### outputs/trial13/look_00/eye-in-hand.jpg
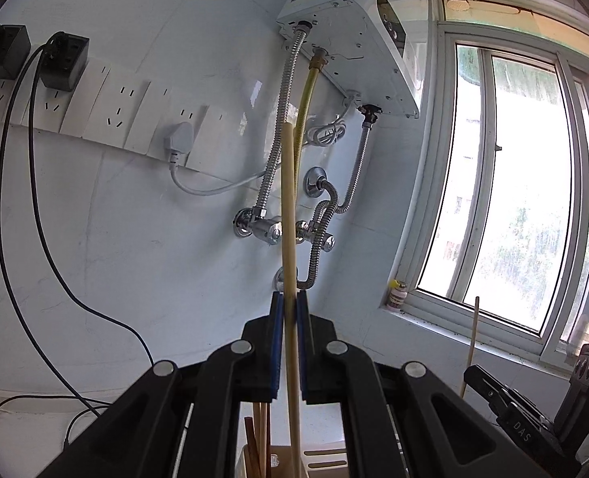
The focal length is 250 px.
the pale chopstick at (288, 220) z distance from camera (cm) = 13.3
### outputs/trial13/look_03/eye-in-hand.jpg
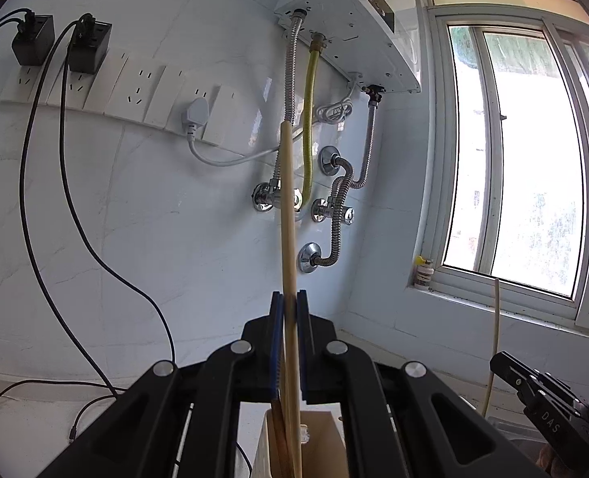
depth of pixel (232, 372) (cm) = 6.6
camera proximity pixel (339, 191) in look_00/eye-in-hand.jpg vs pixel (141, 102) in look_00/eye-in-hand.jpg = pixel (141, 102) in look_00/eye-in-hand.jpg
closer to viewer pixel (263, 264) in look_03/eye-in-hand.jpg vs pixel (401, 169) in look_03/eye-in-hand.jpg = pixel (263, 264) in look_03/eye-in-hand.jpg
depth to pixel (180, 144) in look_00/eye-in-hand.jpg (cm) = 25.4
